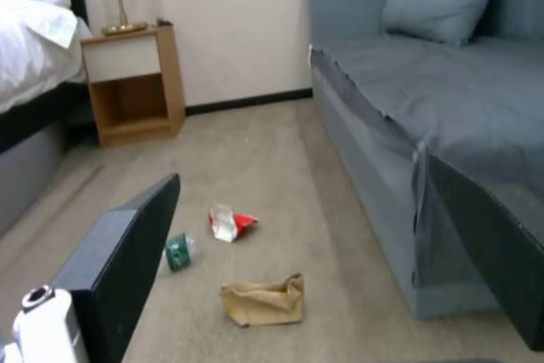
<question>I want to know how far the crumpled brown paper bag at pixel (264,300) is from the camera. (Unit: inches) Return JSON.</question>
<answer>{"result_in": 26.0}</answer>
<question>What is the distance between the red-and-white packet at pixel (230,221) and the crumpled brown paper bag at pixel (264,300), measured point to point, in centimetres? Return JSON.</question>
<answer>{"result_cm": 28.8}</answer>
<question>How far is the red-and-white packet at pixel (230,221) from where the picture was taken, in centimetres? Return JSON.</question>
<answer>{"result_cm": 91.6}</answer>
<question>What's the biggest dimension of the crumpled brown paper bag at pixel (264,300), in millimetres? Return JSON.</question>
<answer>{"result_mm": 177}</answer>
